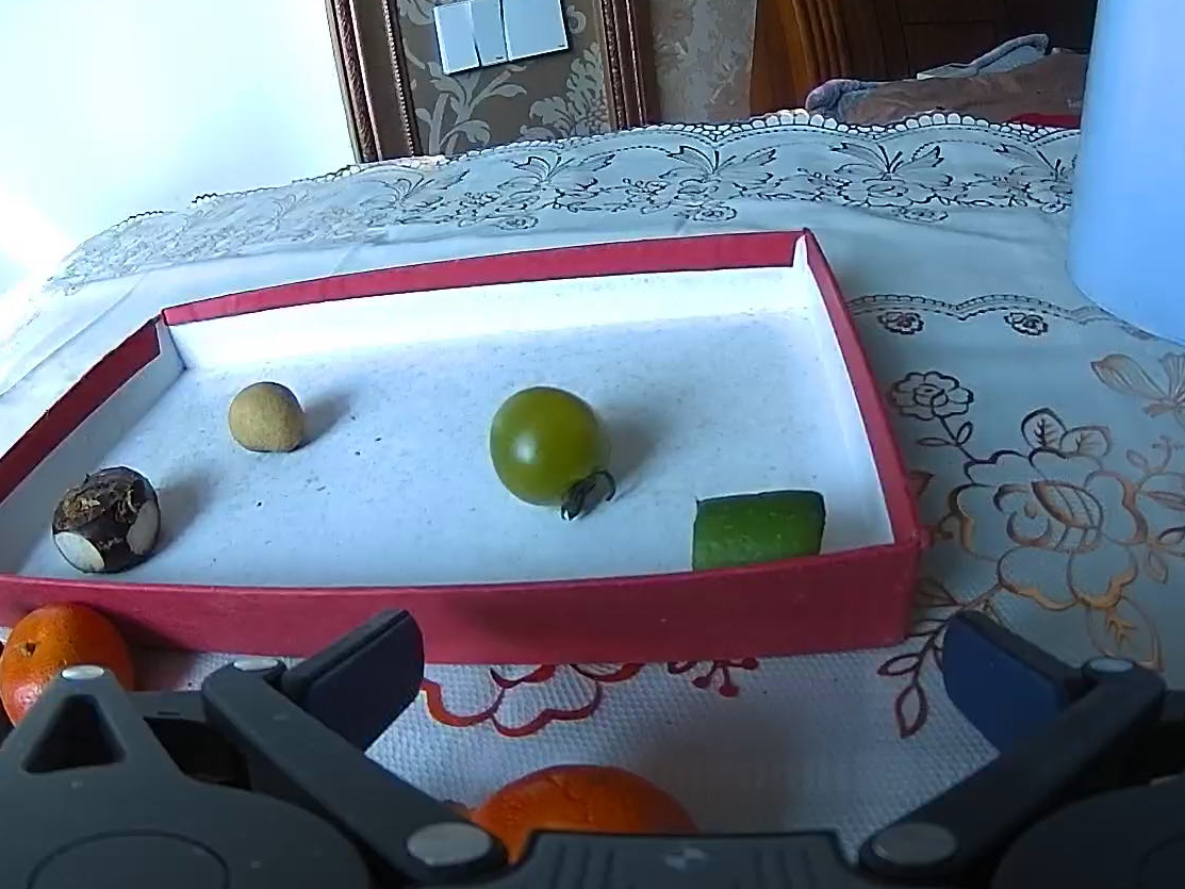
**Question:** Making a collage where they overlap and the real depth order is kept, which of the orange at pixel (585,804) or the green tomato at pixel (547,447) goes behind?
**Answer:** the green tomato

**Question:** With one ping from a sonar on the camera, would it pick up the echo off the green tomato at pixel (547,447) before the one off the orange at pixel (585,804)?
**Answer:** no

